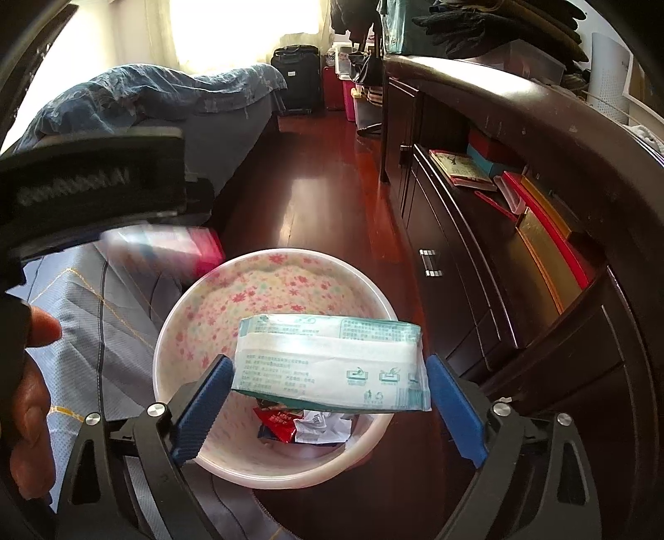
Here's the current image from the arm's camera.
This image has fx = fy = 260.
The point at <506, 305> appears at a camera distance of 28.1 cm.
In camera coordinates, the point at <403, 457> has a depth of 45.0 cm.
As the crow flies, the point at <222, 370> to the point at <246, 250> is 86.3 cm.
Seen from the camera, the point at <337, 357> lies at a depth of 10.5 cm.
